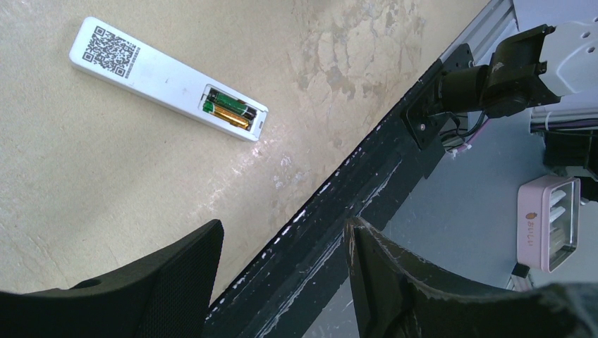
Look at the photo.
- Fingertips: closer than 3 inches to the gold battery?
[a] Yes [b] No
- b
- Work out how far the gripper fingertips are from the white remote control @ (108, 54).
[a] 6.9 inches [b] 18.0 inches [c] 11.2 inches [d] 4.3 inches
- a
